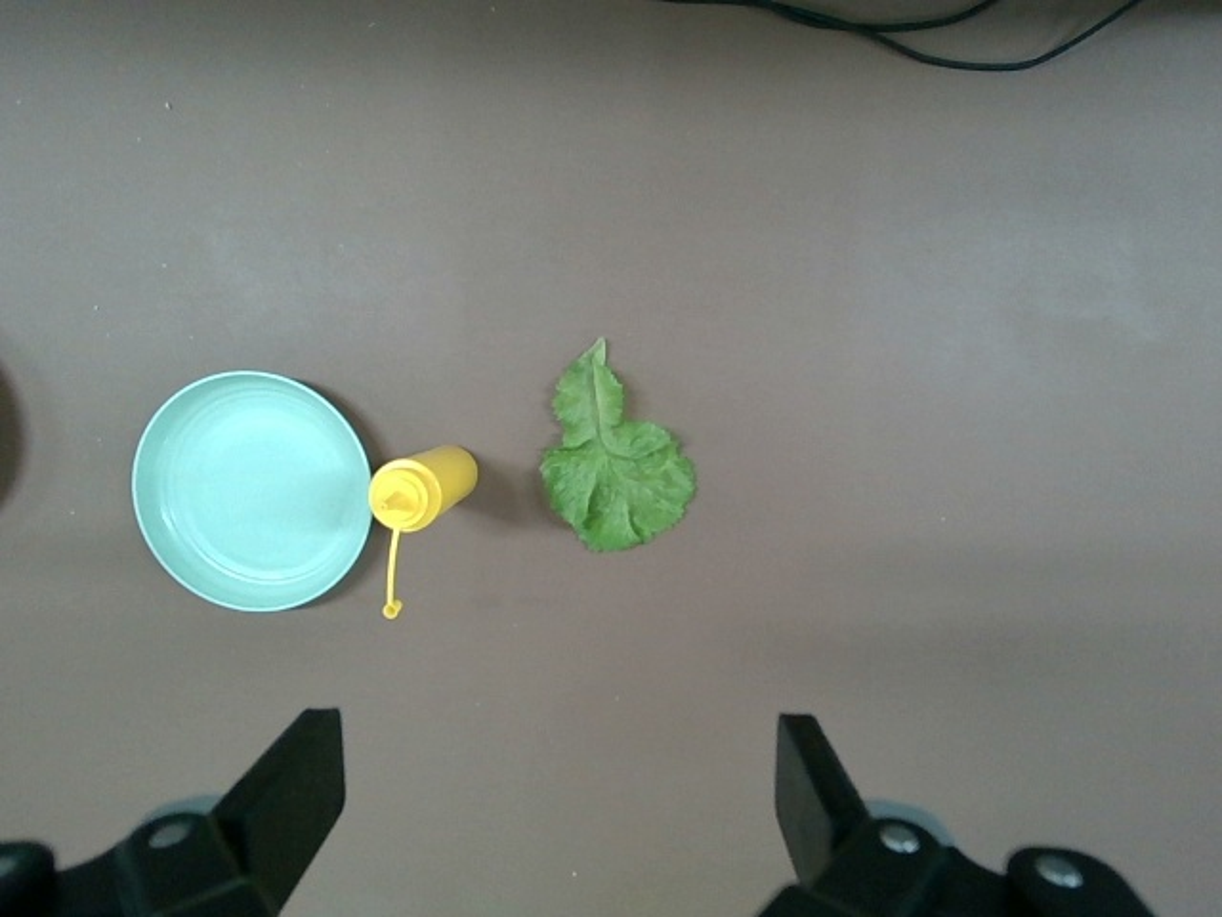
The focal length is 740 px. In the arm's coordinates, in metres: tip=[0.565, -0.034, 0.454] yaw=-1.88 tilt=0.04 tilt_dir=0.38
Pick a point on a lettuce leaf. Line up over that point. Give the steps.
Lettuce leaf: pixel (617, 476)
Where the gripper would land: (611, 488)
Error right in the image ≈ 0.005 m
Error up in the image ≈ 0.010 m
Image right, in the arm's axes = (cos(yaw), sin(yaw)) = (cos(-1.88), sin(-1.88)) = (-0.304, -0.953)
Image up, in the arm's axes = (-sin(yaw), cos(yaw)) = (0.953, -0.304)
Move = error right × image right + error up × image up = 0.005 × (-0.304, -0.953) + 0.010 × (0.953, -0.304) = (0.008, -0.008) m
New position = tip + move = (0.565, -0.034) + (0.008, -0.008) = (0.573, -0.042) m
Distance to move = √(0.008² + (-0.008)²) = 0.011 m
Lined up to begin with (within 0.02 m)? 0.011 < 0.02, so yes
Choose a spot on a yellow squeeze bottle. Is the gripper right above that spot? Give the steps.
Yellow squeeze bottle: pixel (413, 488)
Where the gripper would land: (611, 488)
Error right in the image ≈ -0.121 m
Error up in the image ≈ 0.018 m
Image right, in the arm's axes = (cos(yaw), sin(yaw)) = (cos(-1.88), sin(-1.88)) = (-0.304, -0.953)
Image up, in the arm's axes = (-sin(yaw), cos(yaw)) = (0.953, -0.304)
Move = error right × image right + error up × image up = -0.121 × (-0.304, -0.953) + 0.018 × (0.953, -0.304) = (0.054, 0.110) m
New position = tip + move = (0.565, -0.034) + (0.054, 0.110) = (0.619, 0.076) m
Distance to move = √(0.054² + 0.110²) = 0.123 m
Lined up (within 0.02 m)? 0.123 ≥ 0.02, so no
